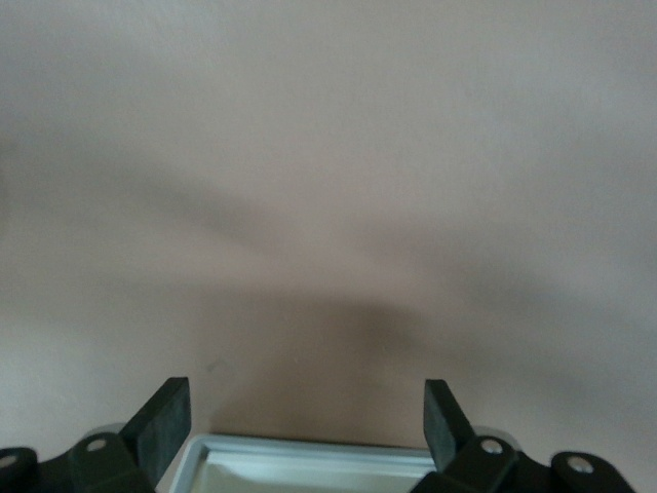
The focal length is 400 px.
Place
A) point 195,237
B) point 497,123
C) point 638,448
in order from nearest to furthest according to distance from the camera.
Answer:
point 497,123
point 195,237
point 638,448

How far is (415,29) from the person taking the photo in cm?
28.1

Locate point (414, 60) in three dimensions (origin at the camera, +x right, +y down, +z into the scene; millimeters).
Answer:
(60, -138, 287)

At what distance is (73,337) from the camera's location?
0.358 m

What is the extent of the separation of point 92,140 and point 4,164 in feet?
0.244

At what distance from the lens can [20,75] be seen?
0.287 m

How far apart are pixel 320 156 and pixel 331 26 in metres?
0.091

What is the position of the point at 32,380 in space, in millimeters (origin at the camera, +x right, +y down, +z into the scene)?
(-283, 122, 373)

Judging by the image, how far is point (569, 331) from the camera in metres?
0.362

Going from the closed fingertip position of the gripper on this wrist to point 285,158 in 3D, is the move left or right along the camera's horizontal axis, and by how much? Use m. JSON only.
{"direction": "left", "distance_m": 0.025}

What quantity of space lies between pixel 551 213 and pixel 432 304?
0.124 meters

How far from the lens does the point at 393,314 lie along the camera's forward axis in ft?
1.162

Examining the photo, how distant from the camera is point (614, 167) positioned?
314 mm

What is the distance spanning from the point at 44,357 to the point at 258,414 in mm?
204

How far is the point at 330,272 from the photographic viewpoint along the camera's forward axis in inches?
13.40

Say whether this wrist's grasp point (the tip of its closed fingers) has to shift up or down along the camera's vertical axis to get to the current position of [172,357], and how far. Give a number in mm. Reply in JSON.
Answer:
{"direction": "down", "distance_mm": 37}

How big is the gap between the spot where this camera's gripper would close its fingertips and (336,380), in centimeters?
22.1

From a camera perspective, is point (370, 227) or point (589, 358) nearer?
point (370, 227)

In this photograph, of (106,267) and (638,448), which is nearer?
(106,267)

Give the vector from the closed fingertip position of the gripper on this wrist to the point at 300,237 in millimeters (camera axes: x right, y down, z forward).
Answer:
(-16, -73, 166)

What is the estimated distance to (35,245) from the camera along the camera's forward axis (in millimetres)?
329

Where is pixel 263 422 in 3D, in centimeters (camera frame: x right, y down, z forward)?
(-6.8, 17.0, 39.2)

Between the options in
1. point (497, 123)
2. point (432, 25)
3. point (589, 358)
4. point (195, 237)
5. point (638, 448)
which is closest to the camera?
point (432, 25)

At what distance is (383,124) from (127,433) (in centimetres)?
25.8

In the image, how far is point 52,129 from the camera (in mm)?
299

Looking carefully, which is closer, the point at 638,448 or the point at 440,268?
the point at 440,268

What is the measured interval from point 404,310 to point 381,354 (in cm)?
4.9
